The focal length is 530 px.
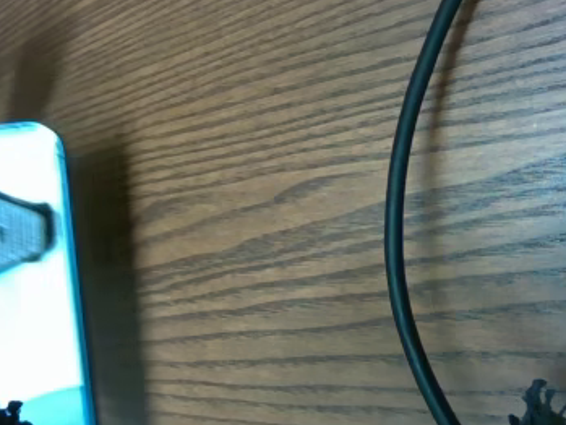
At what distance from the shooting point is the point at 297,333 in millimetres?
178

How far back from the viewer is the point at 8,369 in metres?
0.196

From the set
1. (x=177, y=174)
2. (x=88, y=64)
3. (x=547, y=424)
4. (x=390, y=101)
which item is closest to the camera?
(x=547, y=424)

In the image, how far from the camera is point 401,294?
149 mm

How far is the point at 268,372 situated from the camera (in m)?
0.186

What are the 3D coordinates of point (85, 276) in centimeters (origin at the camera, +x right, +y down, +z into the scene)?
(-9.6, 3.1, 25.2)

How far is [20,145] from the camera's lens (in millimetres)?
192

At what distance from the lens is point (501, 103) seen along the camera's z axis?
139 mm

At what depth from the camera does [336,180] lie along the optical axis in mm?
168

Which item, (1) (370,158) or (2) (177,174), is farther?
(2) (177,174)

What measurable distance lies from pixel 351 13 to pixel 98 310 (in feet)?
0.570

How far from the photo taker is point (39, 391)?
0.196 meters

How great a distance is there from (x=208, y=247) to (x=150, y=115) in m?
0.062

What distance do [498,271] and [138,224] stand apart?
0.148 meters

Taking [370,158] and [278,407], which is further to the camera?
[278,407]

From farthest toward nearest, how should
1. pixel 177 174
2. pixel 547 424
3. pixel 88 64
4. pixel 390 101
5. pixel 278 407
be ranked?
pixel 88 64
pixel 177 174
pixel 278 407
pixel 390 101
pixel 547 424

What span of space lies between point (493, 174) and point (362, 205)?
3.9cm

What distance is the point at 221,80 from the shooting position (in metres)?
0.196

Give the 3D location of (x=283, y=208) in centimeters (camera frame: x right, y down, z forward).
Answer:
(0.0, -0.1, 18.0)

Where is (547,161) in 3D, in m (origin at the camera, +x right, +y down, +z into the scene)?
(0.066, -0.013, 0.132)

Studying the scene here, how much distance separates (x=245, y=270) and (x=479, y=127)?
0.304ft

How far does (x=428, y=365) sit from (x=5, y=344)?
15.5 cm

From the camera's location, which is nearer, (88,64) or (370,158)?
(370,158)
